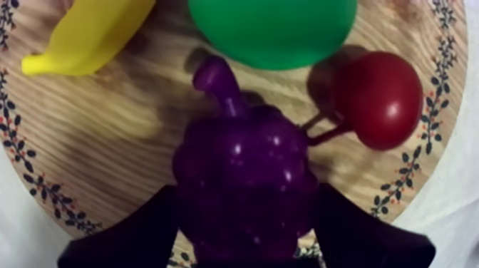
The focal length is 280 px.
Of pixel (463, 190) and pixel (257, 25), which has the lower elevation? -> Pixel (463, 190) is lower.
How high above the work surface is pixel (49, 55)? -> Its height is 23mm.
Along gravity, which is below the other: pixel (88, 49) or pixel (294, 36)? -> It's pixel (88, 49).
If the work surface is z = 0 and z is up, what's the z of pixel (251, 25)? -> Its height is 53mm.
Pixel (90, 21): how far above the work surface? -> Its height is 34mm.
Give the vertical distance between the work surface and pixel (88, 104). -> It's 0mm up.
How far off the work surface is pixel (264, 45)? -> Its height is 52mm.
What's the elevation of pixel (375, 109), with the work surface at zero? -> It's 44mm up.
